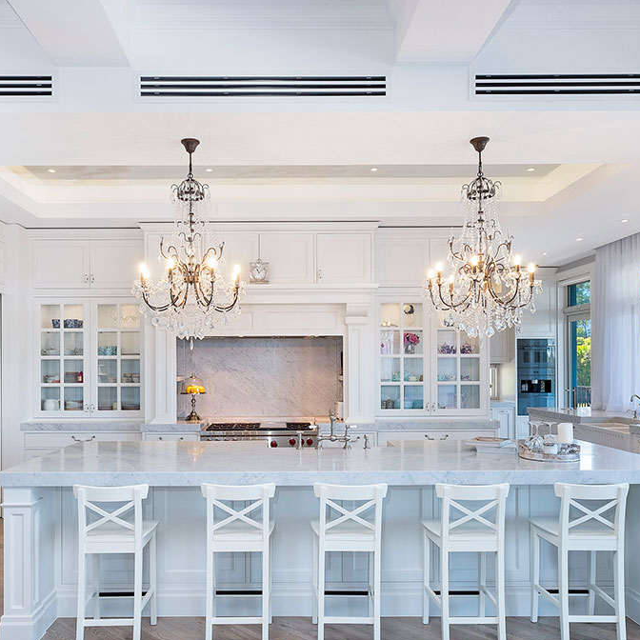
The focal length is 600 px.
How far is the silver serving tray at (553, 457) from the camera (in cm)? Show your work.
Opposite edges: (518, 451), (580, 454)
True span ≈ 34.4 cm
Apparent span = √((580 - 518)² + (454 - 451)²) = 62 px
Distance from the camera = focal length × true span / apparent span = 600 × 34.4 / 62 = 332.9 cm
